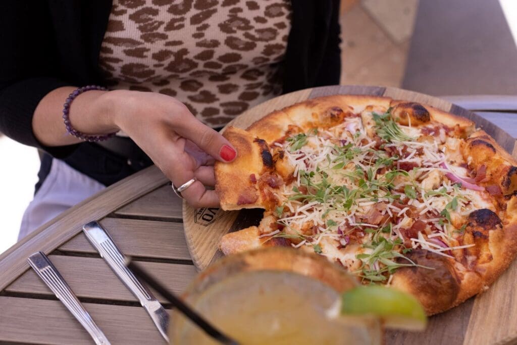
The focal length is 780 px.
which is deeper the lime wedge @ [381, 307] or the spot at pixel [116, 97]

the spot at pixel [116, 97]

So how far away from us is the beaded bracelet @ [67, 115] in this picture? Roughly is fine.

~77 cm

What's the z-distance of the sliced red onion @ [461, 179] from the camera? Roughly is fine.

~72 cm

